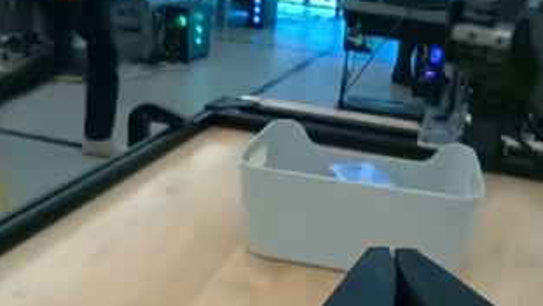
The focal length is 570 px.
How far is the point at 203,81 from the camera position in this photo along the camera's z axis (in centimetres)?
398.2

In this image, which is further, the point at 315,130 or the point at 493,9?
the point at 315,130

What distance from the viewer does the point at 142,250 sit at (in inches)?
18.63

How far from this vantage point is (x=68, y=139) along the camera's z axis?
3.10m

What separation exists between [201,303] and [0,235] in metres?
0.17

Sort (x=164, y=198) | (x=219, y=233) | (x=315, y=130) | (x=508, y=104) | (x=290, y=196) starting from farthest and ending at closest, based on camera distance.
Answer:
(x=315, y=130)
(x=508, y=104)
(x=164, y=198)
(x=219, y=233)
(x=290, y=196)

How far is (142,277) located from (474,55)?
0.993 ft

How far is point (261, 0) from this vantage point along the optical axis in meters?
4.85

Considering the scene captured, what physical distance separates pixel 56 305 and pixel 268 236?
16.0cm

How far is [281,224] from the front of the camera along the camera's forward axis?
45.3 cm

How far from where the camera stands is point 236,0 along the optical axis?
4886mm

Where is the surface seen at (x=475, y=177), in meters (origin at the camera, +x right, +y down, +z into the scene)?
(0.174, 0.021, 0.464)

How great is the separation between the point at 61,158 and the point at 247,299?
263.6cm

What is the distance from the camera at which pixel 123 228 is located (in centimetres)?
50.6

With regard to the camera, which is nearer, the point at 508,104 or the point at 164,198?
the point at 164,198

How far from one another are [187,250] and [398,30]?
2.675 ft

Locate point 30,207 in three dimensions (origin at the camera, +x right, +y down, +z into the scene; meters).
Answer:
(-0.201, 0.046, 0.502)

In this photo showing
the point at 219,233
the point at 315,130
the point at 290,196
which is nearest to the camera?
the point at 290,196

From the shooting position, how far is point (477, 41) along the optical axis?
40.8 centimetres

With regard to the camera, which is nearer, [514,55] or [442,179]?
[514,55]

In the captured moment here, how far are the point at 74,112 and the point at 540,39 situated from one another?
11.228 ft

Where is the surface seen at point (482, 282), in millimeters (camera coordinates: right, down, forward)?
(176, 108, 450)

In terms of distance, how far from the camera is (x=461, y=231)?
1.365 ft
